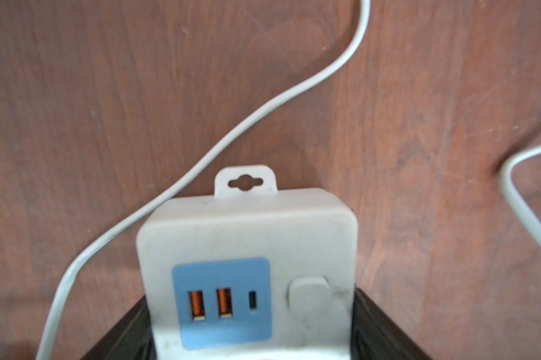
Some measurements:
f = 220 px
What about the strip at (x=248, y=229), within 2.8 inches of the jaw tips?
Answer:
Yes.
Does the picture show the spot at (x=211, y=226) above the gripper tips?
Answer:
Yes.
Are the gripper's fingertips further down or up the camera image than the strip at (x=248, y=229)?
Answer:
Down.
